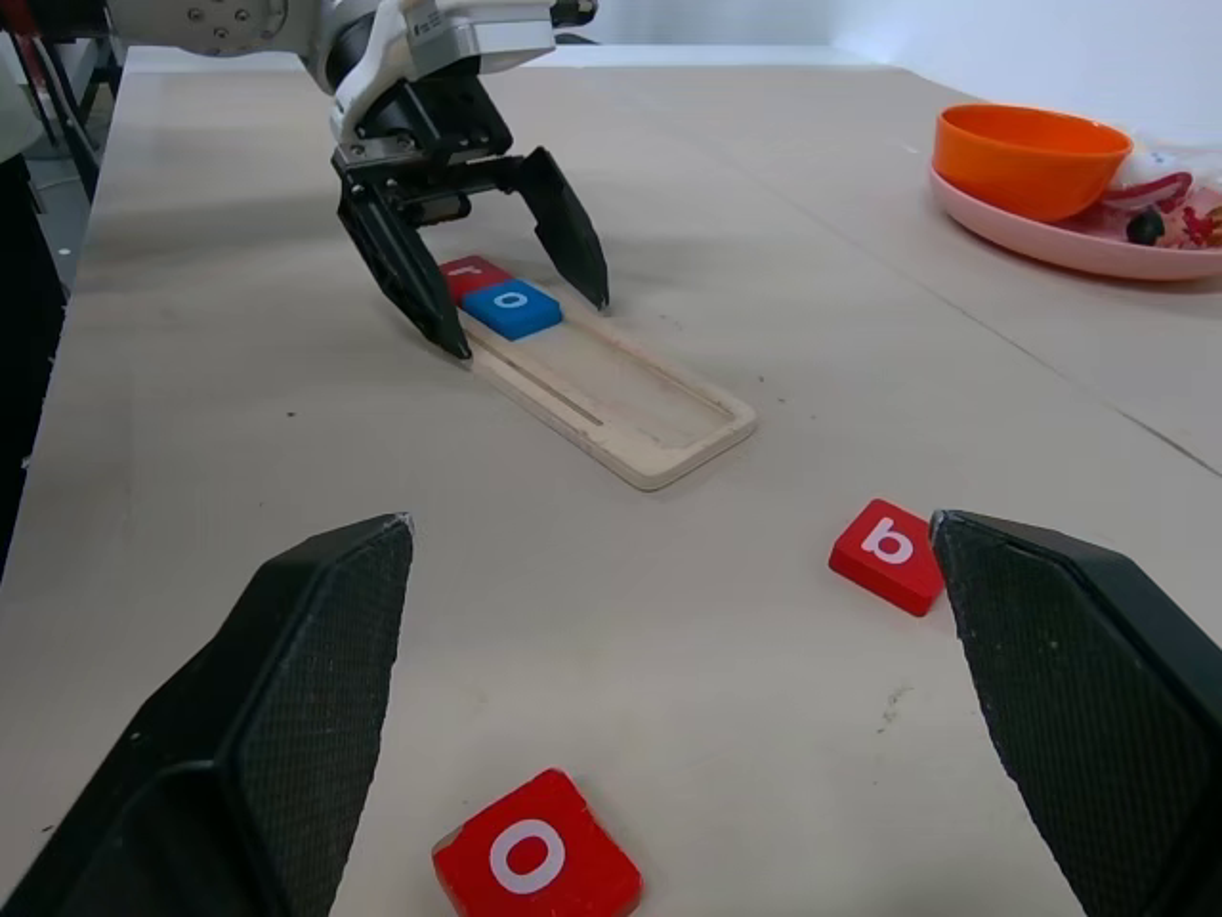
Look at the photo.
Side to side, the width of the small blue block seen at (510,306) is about 3 cm.
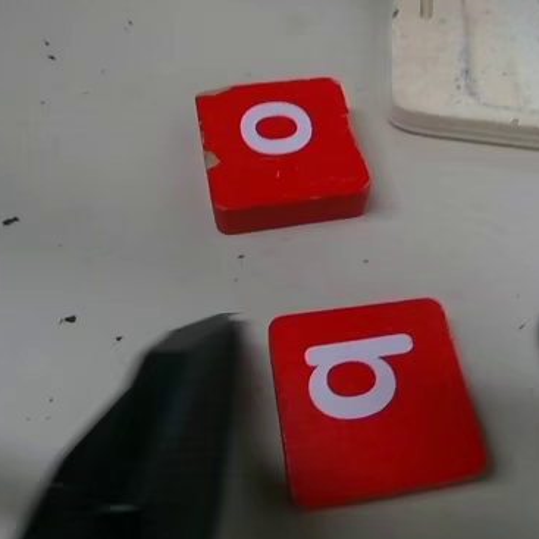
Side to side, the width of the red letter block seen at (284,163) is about 3 cm.
